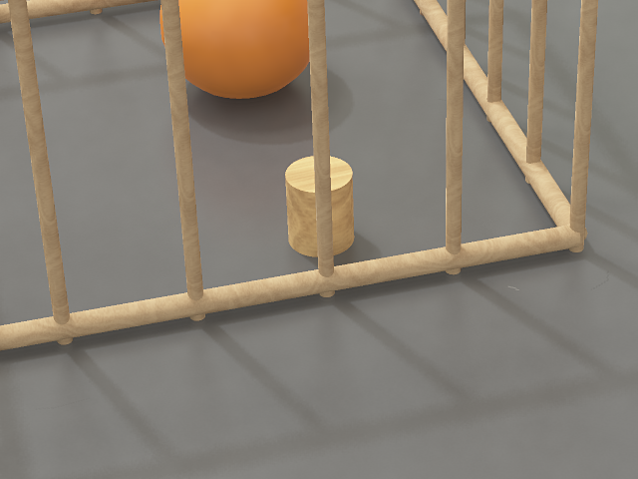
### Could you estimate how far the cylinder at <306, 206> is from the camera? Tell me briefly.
Estimated at 29 in.

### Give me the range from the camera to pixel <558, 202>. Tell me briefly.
Estimated at 30 in.

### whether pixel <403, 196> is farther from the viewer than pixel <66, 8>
No.

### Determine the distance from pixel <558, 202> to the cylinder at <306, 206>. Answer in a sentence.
I get 4 in.

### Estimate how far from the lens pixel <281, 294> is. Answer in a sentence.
Pixel <281, 294> sits about 28 in away.

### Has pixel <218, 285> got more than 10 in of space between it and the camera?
Yes.

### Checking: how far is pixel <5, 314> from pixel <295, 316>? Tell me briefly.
Approximately 4 in.

